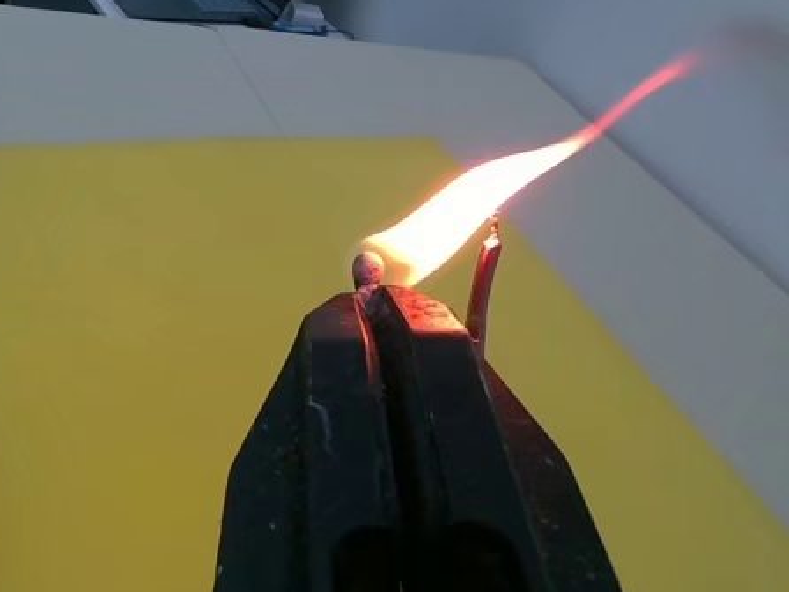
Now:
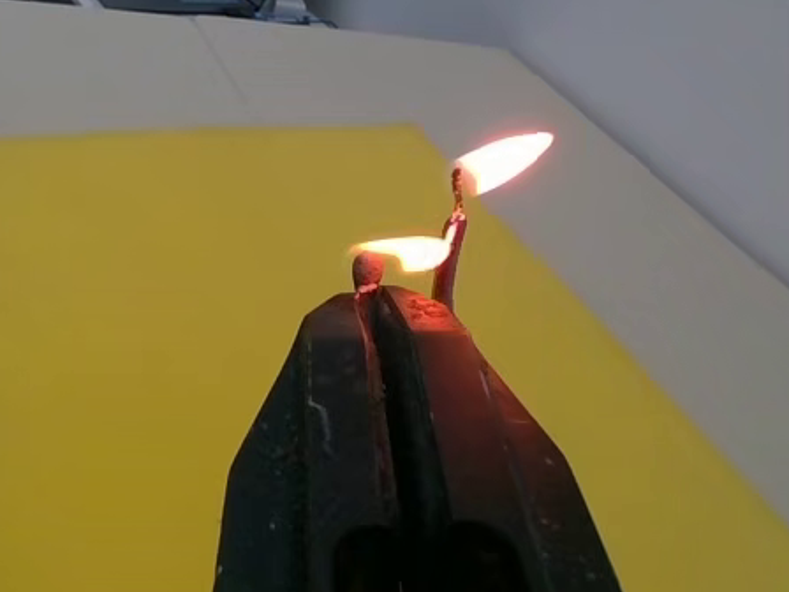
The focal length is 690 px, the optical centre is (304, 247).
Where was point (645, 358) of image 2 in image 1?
[657, 371]
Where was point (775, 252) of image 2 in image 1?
[788, 268]
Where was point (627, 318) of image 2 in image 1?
[640, 331]
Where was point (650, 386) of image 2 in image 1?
[662, 399]
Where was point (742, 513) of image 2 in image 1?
[751, 525]
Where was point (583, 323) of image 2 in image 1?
[597, 335]
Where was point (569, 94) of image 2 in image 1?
[585, 107]
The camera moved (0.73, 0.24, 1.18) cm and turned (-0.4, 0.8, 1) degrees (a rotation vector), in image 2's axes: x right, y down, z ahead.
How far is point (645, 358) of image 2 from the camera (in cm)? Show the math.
In image 1: (657, 371)
Lens distortion: small
Corrected for the turn = (657, 371) rotated by (0.4, -0.8, -1) degrees = (647, 359)
Disparity in x = 647 - 645 = 2 px, too small to triangulate
Estimated depth ≈ 43.0 cm
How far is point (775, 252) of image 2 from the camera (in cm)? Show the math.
In image 1: (788, 268)
Lens distortion: too large to triangulate
Estimated depth ≈ 62.3 cm
